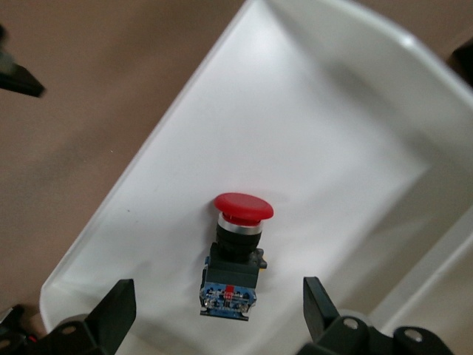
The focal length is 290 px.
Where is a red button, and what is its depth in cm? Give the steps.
Location: (242, 208)
Edges: (214, 204), (272, 214)
Span in pixels = sqrt((272 - 214)^2 + (214 - 204)^2) = 59 px
True span ≈ 3.9 cm
Distance = focal length * true span / span in pixels = 290 * 3.9 / 59 = 19.2 cm
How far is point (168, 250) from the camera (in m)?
0.209
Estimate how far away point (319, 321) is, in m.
0.119
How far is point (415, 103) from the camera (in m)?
0.190
